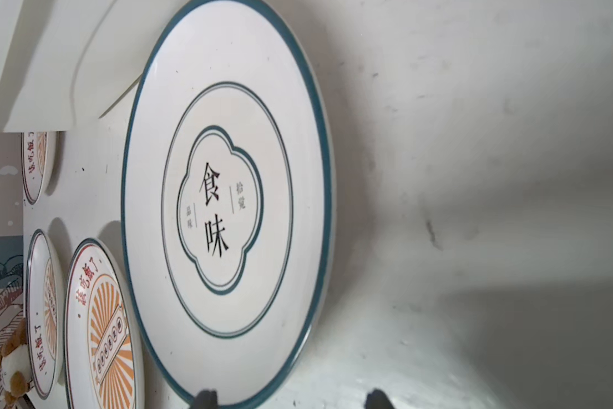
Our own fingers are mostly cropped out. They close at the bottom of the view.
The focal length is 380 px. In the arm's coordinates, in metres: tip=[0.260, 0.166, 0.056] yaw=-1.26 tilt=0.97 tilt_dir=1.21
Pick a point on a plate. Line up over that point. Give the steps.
Plate: pixel (227, 171)
Where the gripper would land: (384, 365)
Offset right in the picture ≈ -0.084 m
Offset up in the picture ≈ 0.068 m
Picture right, in the arm's axes = (cos(yaw), sin(yaw)) = (cos(-1.26), sin(-1.26)) = (0.306, -0.952)
Picture up, in the arm's axes = (-sin(yaw), cos(yaw)) = (0.952, 0.306)
Move = offset right * picture right + offset up * picture up = -0.084 * (0.306, -0.952) + 0.068 * (0.952, 0.306) = (0.039, 0.101) m
New position = tip + move = (0.260, 0.166) + (0.039, 0.101) = (0.299, 0.267) m
Distance to move = sqrt(0.039^2 + 0.101^2) = 0.108 m
Lined up before the move (within 0.02 m)? 0.108 >= 0.02, so no
